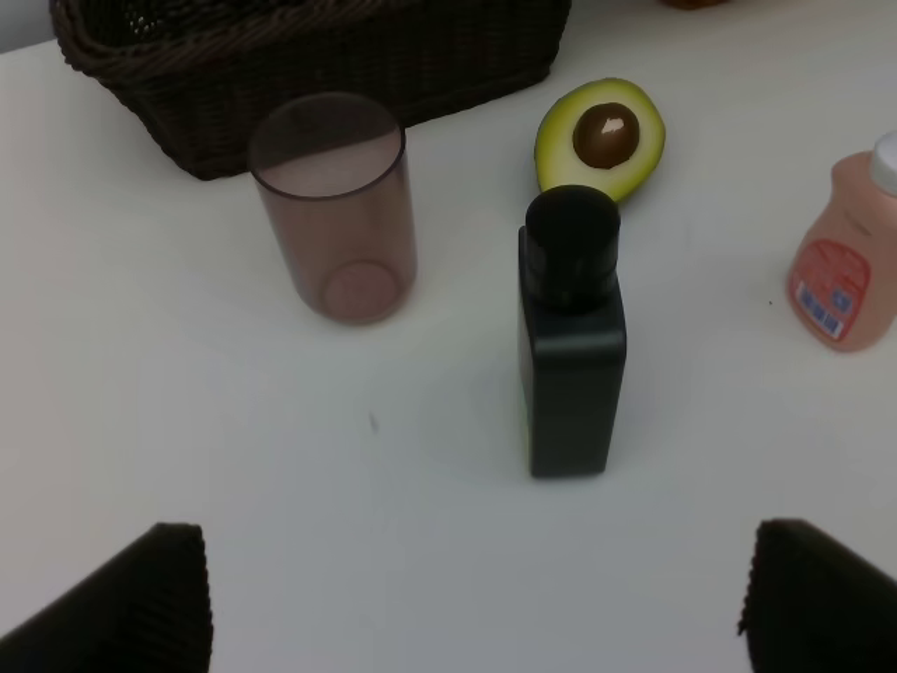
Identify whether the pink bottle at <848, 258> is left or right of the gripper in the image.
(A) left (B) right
B
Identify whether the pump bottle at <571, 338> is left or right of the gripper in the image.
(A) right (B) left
A
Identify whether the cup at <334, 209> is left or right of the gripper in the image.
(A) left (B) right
A
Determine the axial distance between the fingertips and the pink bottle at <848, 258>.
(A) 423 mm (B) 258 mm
B
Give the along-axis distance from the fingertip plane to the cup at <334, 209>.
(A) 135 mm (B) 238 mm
B
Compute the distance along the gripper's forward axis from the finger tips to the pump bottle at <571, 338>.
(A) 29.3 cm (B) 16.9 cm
B
